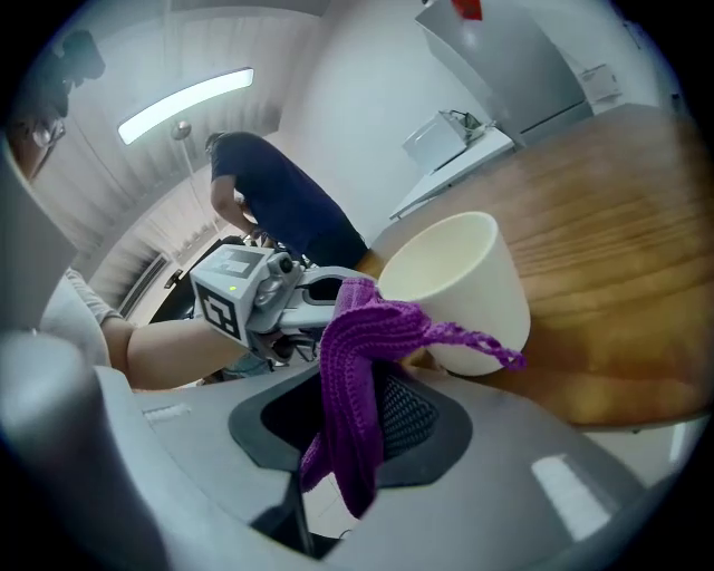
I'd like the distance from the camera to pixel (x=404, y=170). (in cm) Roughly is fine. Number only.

167

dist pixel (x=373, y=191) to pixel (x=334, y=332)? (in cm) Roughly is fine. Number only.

235

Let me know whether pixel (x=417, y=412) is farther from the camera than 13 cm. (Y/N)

N

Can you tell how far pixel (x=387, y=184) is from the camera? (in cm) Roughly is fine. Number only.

190

